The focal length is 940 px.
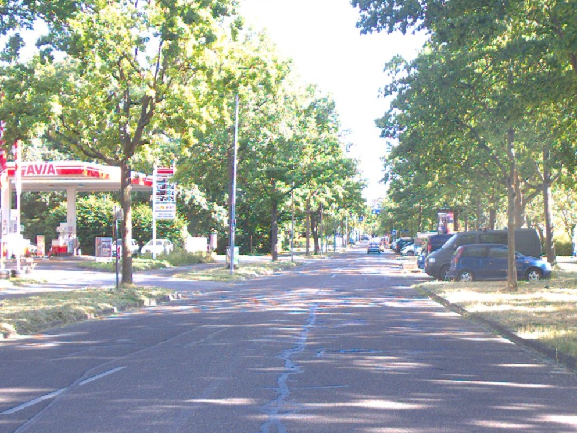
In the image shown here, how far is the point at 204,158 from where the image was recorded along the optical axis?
50297mm

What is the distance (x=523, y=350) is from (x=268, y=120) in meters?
35.4

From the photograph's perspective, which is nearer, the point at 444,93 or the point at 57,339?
the point at 57,339

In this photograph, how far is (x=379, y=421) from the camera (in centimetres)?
792

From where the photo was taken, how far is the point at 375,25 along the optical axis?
57.7 ft

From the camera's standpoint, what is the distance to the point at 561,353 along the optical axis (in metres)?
12.6

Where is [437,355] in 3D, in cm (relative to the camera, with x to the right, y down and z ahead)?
(208, 184, 1295)

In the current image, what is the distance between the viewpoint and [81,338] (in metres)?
17.2

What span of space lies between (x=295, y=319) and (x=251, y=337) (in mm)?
3739

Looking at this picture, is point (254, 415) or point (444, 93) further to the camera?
point (444, 93)

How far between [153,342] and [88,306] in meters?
7.99

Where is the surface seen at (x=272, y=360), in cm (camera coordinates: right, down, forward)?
(-21, 179, 1229)

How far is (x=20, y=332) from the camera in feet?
60.1

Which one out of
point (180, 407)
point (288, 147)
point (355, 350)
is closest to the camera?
point (180, 407)

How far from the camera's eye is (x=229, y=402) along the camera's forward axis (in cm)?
895

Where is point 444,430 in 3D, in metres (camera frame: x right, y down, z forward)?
(1.27, 1.67, 7.55)

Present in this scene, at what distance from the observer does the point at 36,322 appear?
19507mm

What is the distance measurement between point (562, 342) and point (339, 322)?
5.50 m

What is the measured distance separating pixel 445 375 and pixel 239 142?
42.8 m

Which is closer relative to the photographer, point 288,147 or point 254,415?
point 254,415

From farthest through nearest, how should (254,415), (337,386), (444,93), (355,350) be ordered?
(444,93), (355,350), (337,386), (254,415)

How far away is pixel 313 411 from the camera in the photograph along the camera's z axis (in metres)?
8.35

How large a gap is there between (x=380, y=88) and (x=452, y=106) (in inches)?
106
